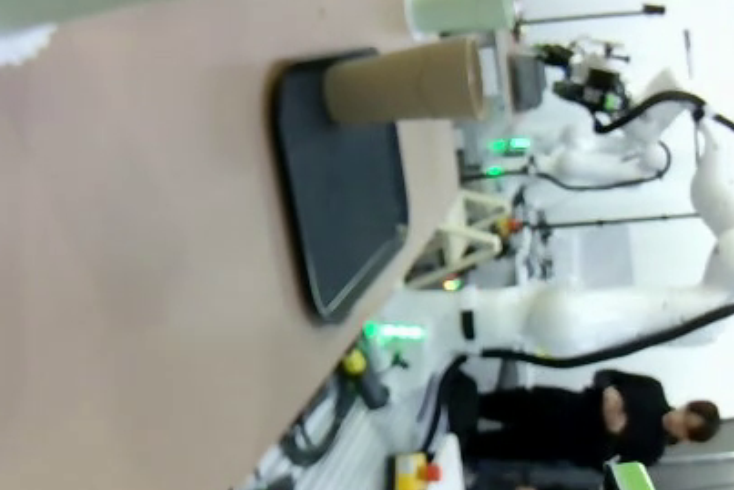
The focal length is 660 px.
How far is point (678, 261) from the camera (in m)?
3.454
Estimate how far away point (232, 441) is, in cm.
50.0
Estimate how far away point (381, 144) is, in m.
0.809
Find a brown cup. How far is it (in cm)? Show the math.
Pixel: (432, 81)
Edges: (403, 51), (404, 118)
Size in the image = √((404 − 403)² + (118 − 51)²) = 67 px
Physical size ≈ 6.2 cm
Distance from the camera = focal length × physical size ÷ size in the image = 660 × 6.2 ÷ 67 = 61.1 cm
